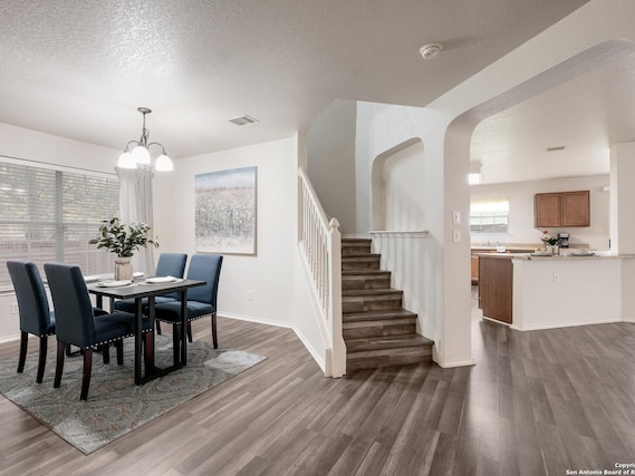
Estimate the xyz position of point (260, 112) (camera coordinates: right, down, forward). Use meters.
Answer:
(-0.59, -1.29, 3.22)

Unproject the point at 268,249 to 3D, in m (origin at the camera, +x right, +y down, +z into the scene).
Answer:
(-0.68, 0.15, 4.35)

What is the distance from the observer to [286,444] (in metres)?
1.81

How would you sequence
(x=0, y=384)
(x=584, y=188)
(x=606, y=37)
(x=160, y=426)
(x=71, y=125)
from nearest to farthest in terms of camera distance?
(x=606, y=37)
(x=160, y=426)
(x=0, y=384)
(x=71, y=125)
(x=584, y=188)

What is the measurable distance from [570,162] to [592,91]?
3.31 meters

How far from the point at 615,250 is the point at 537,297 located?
1563 mm

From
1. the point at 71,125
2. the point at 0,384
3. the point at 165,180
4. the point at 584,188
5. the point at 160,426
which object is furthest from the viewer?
the point at 584,188

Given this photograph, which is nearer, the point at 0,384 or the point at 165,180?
the point at 0,384

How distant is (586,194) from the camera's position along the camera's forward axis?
6.88m

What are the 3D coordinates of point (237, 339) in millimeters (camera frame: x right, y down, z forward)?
(-932, 1171, 3627)

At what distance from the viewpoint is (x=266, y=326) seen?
4225mm

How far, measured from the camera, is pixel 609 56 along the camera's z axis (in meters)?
1.79

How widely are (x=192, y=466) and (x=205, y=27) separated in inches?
96.0

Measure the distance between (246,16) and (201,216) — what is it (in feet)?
11.5

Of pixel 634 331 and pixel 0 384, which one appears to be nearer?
pixel 0 384

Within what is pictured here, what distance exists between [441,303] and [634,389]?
145cm

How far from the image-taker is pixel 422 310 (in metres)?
3.28

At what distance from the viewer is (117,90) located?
266cm

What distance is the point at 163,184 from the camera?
5124 mm

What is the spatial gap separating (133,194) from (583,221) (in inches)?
338

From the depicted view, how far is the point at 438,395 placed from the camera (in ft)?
7.90

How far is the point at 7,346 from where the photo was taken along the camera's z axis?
3.30 metres

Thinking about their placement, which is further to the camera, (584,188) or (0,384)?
(584,188)
